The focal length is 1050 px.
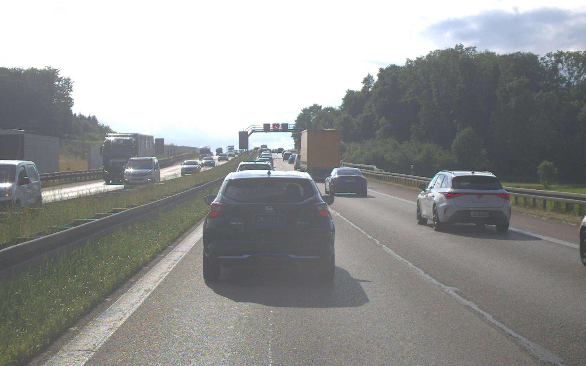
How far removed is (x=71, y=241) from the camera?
1255 cm

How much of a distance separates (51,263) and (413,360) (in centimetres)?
379

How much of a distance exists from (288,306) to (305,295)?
1101mm

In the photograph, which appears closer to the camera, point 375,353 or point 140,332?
point 375,353

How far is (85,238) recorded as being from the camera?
13.9 meters

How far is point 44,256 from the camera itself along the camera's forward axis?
11338 millimetres

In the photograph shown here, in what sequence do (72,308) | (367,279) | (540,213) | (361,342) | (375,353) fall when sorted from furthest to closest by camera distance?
(540,213) → (367,279) → (72,308) → (361,342) → (375,353)

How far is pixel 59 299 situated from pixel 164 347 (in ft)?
5.98

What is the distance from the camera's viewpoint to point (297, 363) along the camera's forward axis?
8.16 m

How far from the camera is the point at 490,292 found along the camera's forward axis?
13.0 meters

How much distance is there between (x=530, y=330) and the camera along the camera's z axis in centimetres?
986

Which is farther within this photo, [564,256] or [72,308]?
[564,256]

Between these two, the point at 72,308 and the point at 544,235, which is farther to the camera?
the point at 544,235

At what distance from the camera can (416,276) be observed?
1466cm

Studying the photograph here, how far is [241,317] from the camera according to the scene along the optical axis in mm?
10491

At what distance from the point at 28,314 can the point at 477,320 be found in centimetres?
436

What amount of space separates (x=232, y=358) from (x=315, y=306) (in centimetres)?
338

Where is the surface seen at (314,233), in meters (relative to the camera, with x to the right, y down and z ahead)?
(0.29, 0.69, 13.23)

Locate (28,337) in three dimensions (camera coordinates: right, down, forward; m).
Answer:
(-2.13, 1.28, 8.50)

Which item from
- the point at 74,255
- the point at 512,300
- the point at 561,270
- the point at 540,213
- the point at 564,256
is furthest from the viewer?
the point at 540,213

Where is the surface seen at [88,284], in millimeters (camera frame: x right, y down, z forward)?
(-2170, 1122, 11217)

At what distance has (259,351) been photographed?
8.86 meters

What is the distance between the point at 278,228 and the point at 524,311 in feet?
11.0
